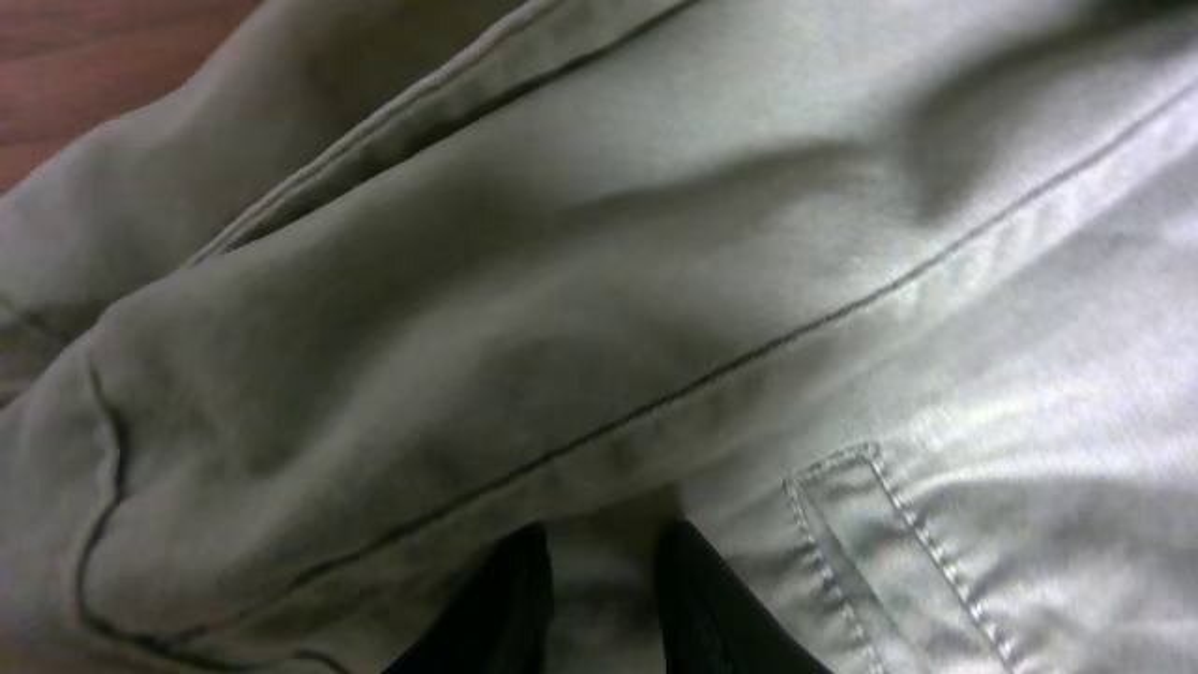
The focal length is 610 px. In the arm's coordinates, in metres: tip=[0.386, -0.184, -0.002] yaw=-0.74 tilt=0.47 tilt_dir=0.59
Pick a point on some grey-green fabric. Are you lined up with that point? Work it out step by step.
Grey-green fabric: pixel (601, 268)
Spot straight below the gripper: (596, 552)
Offset right in the picture ≈ 0.000 m
Offset up in the picture ≈ 0.045 m
Picture right, in the arm's axes = (cos(yaw), sin(yaw)) = (cos(-0.74), sin(-0.74)) = (0.738, -0.674)
Picture up, in the arm's axes = (-sin(yaw), cos(yaw)) = (0.674, 0.738)
Move = offset right × picture right + offset up × picture up = 0.000 × (0.738, -0.674) + 0.045 × (0.674, 0.738) = (0.030, 0.033) m
New position = tip + move = (0.386, -0.184) + (0.030, 0.033) = (0.416, -0.151) m
Distance to move = √(0.030² + 0.033²) = 0.045 m
Lined up (within 0.02 m)? 0.045 ≥ 0.02, so no
